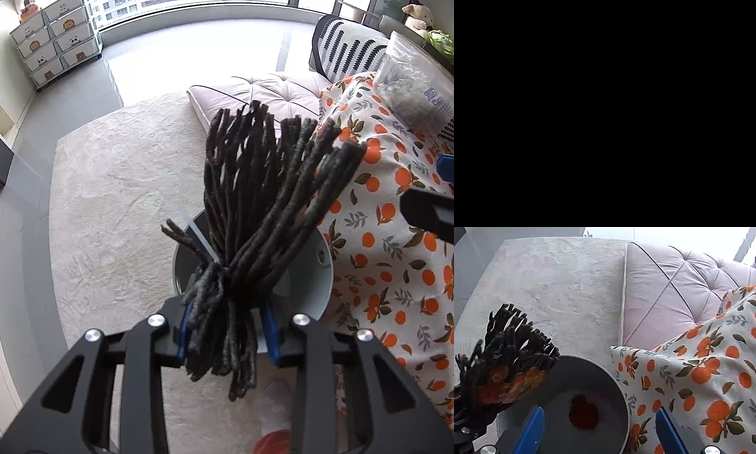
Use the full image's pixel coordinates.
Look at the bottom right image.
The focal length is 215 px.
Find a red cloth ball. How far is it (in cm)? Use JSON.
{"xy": [584, 412], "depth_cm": 56.2}
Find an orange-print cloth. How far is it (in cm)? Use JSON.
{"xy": [721, 382], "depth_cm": 22.3}
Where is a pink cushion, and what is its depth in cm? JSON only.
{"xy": [673, 288], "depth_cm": 66.4}
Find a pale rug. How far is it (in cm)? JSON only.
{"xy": [548, 281], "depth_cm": 82.5}
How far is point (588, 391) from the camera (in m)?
0.57
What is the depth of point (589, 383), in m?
0.50
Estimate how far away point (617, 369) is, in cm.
46.6
